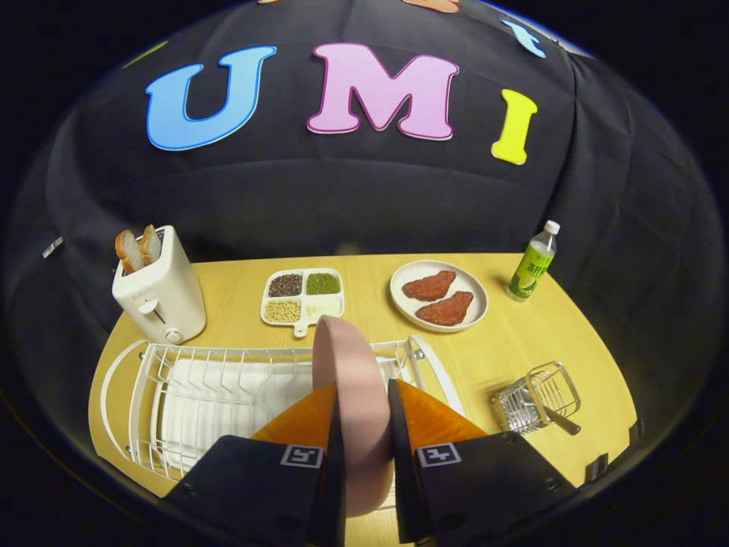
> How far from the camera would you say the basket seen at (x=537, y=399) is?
Estimated at 20.8 cm.
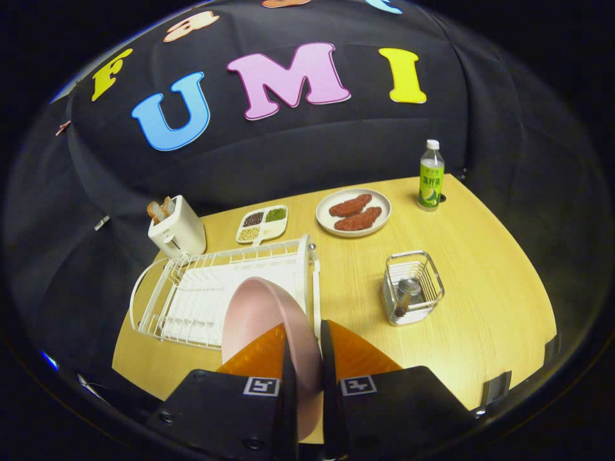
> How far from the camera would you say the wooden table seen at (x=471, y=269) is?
Estimated at 32.6 cm.
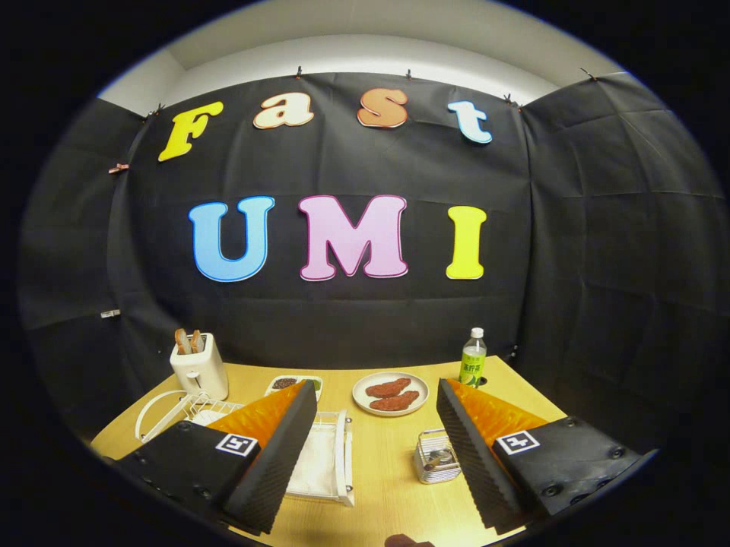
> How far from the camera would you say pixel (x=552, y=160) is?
Estimated at 70.9 cm.
